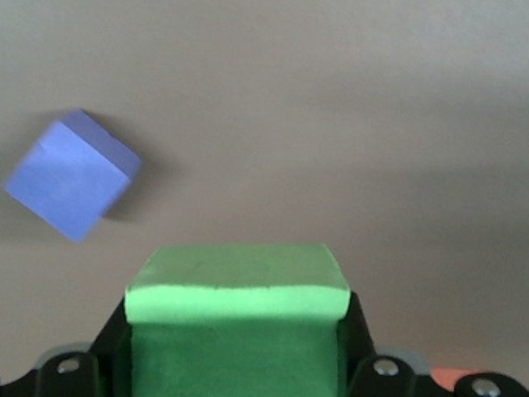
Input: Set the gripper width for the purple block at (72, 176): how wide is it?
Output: Close to 6.4 centimeters.
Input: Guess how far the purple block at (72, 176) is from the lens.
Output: I'd estimate 34.9 centimeters.
